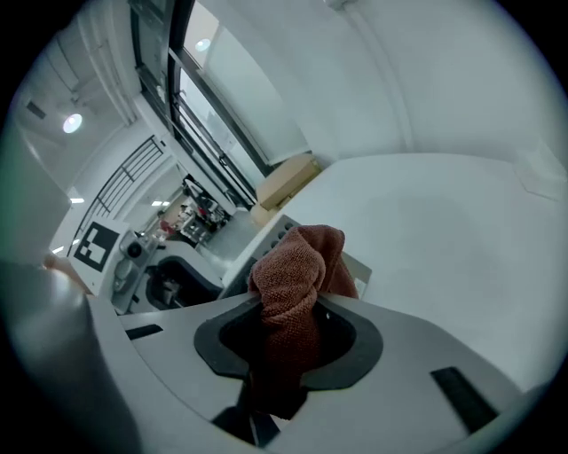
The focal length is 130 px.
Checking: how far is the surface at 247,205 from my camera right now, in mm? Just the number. 2794
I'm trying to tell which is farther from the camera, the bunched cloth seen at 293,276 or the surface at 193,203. surface at 193,203
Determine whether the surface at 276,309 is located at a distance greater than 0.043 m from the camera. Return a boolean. true
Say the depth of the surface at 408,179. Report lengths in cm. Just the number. 22.9
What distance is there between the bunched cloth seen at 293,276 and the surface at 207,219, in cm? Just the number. 382.7
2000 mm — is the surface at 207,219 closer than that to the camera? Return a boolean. false
